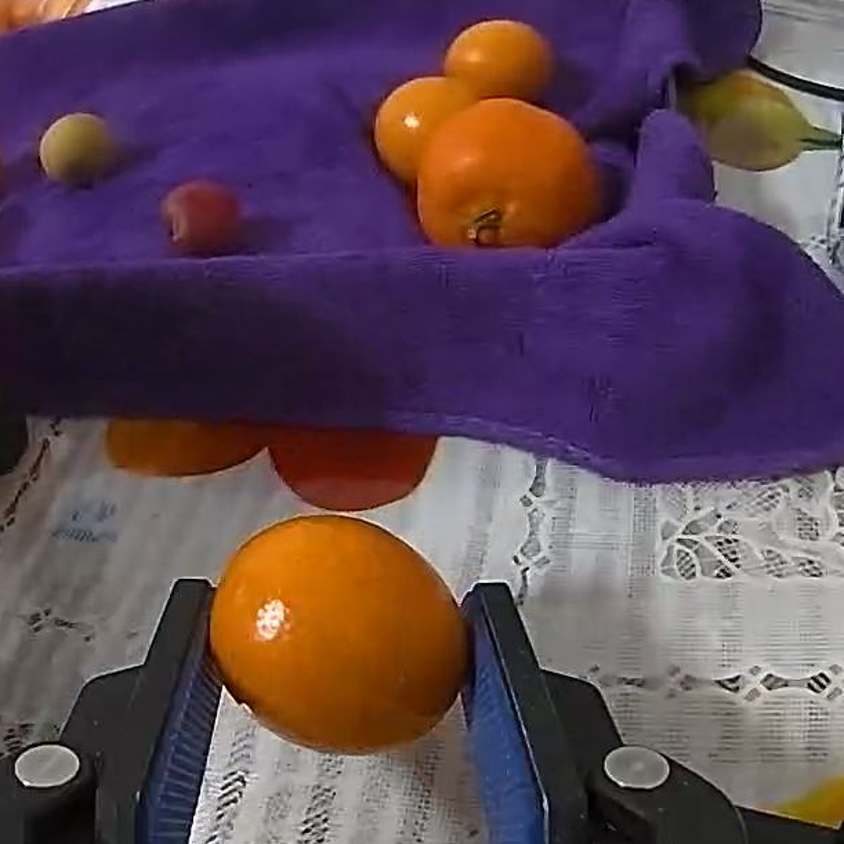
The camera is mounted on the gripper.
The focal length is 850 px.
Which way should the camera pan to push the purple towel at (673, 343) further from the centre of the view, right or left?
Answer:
Left
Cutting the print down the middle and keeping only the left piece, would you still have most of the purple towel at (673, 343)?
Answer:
No
